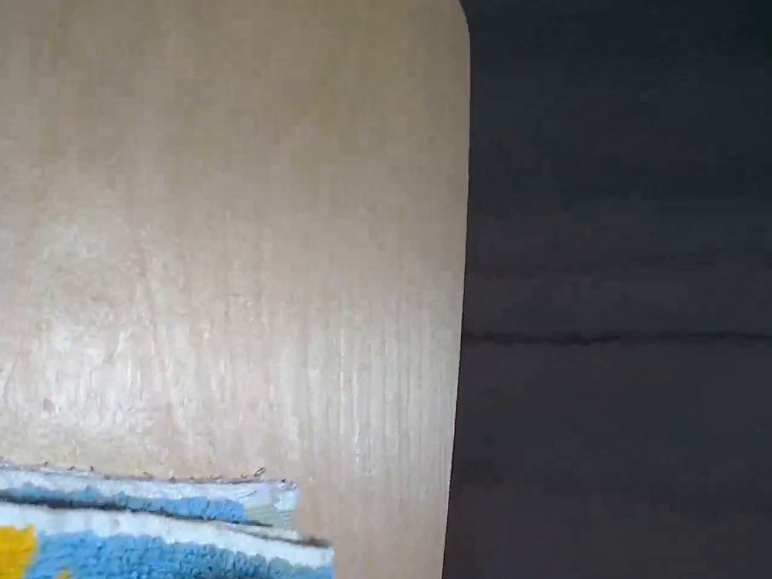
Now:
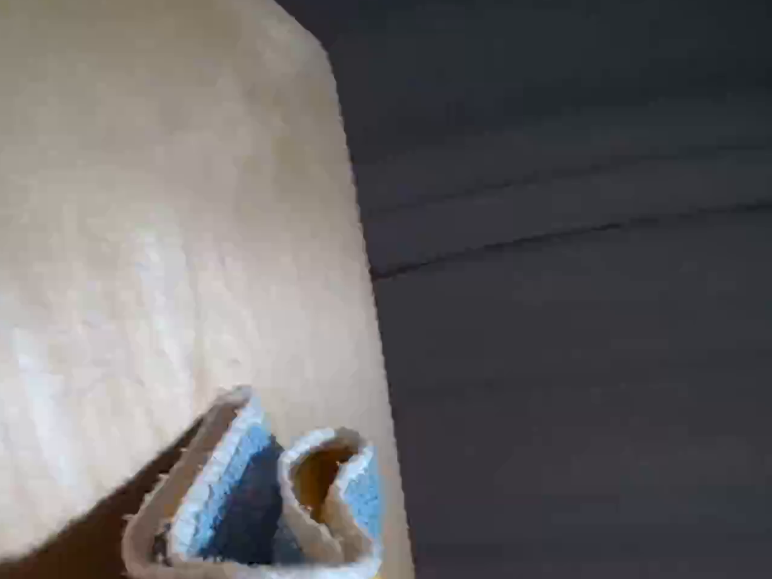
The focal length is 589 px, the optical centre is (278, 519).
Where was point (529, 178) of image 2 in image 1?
[744, 264]
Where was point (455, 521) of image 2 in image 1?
out of view
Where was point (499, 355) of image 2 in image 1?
[665, 461]
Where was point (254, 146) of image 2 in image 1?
[264, 49]
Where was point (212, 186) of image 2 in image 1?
[141, 65]
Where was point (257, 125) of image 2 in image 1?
[281, 28]
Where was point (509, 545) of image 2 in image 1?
out of view
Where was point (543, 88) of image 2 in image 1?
out of view
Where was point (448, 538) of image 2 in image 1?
out of view
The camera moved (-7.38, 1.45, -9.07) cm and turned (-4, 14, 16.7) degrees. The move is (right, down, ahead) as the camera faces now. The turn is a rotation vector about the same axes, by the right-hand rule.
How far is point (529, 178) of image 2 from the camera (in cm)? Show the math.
Match in image 1: (744, 264)
Lens distortion: too large to triangulate
Depth ≈ 73.0 cm
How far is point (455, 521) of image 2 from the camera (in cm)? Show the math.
Match in image 1: out of view, so can't triangulate
Depth ≈ 93.5 cm
